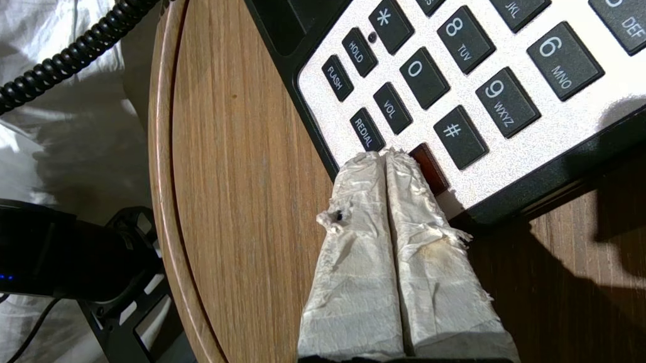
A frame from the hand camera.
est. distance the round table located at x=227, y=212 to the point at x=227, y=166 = 27 millimeters
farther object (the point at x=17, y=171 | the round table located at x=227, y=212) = the point at x=17, y=171
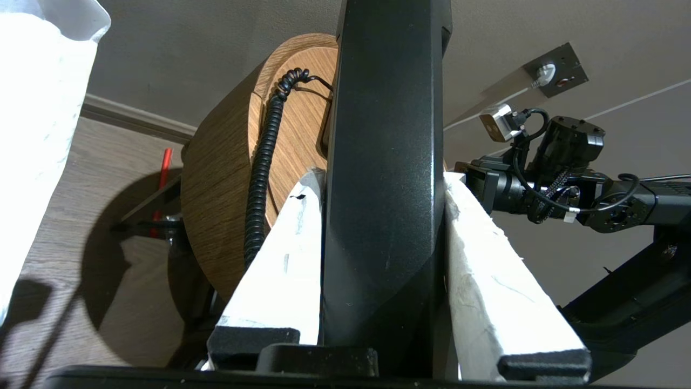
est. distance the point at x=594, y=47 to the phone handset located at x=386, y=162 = 787 millimeters
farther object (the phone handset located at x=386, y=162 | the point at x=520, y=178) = the point at x=520, y=178
